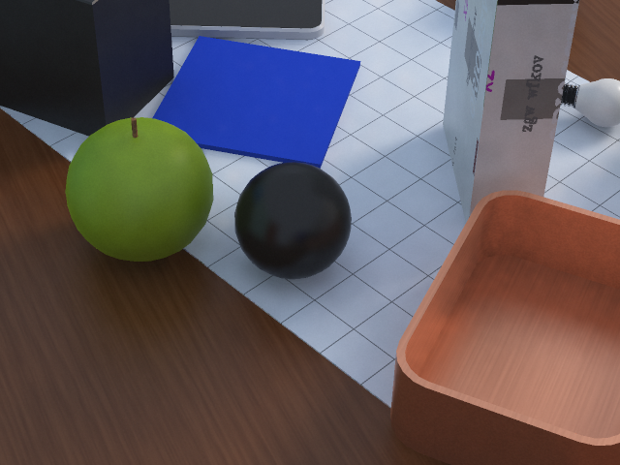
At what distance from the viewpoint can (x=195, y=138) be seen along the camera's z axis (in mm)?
711

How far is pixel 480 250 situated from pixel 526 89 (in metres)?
0.084

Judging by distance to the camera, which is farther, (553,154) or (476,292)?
(553,154)

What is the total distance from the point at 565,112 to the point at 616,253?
147 mm

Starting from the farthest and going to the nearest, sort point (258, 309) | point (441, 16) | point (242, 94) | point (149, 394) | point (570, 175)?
point (441, 16)
point (242, 94)
point (570, 175)
point (258, 309)
point (149, 394)

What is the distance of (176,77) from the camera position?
0.753 m

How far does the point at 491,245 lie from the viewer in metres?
0.639

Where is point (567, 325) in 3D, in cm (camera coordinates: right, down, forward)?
(12.2, 4.4, 61.0)

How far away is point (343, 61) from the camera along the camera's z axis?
76.8cm

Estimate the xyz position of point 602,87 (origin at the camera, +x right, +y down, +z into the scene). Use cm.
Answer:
(16.2, -8.0, 71.4)

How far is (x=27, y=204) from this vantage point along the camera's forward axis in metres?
0.674

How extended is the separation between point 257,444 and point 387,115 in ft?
0.806

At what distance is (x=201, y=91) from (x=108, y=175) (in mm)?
158

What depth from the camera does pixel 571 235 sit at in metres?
0.621

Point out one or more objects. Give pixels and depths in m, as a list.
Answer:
- ball (293, 220): 0.596 m
- bulb (596, 101): 0.714 m

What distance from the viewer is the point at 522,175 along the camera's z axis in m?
0.640

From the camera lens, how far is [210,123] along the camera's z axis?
28.40 inches

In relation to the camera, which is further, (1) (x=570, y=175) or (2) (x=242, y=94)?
(2) (x=242, y=94)
